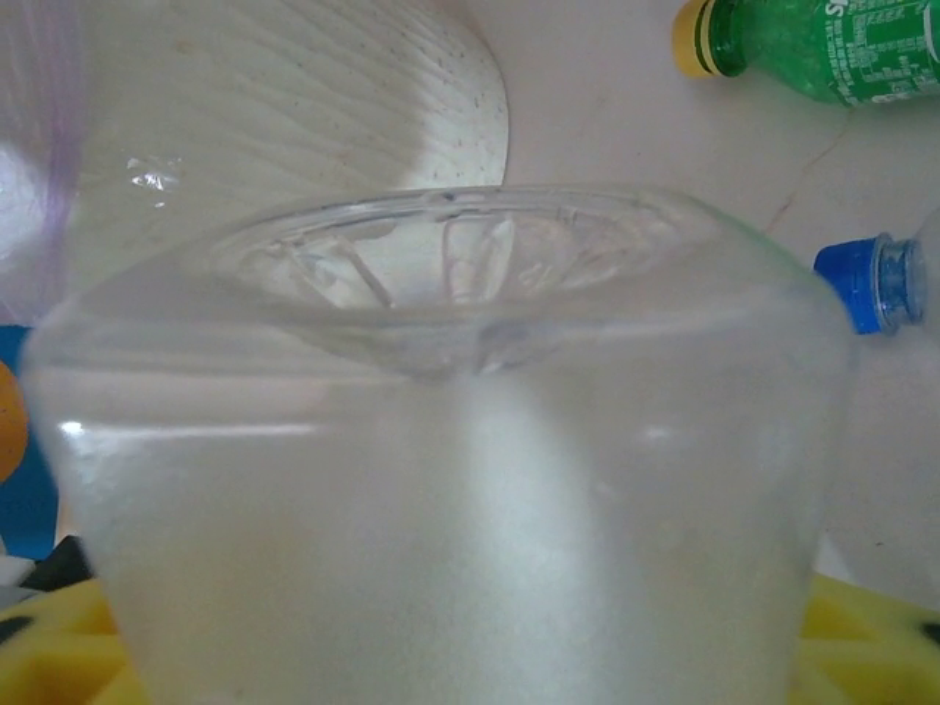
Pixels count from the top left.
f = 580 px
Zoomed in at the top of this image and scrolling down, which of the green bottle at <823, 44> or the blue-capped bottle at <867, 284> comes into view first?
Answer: the green bottle
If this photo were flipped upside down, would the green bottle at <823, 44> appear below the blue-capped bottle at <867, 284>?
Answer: yes
